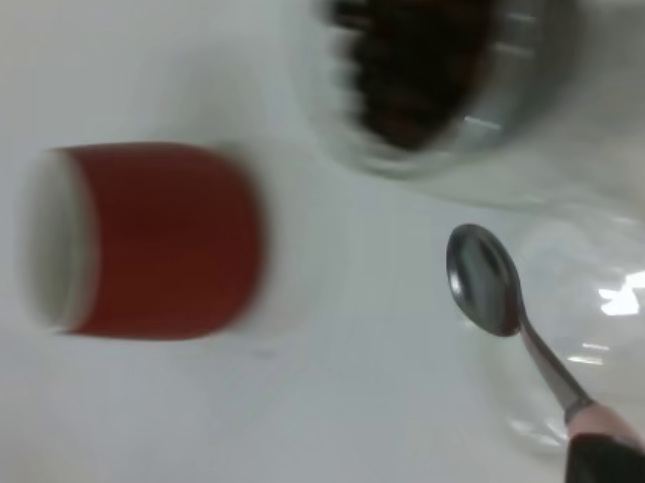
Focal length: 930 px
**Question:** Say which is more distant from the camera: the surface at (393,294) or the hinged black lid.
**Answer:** I don't see any hinged black lid in this image.

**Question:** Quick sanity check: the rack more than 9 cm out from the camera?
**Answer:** There isn't a rack in this view.

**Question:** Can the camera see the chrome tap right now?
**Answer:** nope

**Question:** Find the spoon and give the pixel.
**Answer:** (508,316)

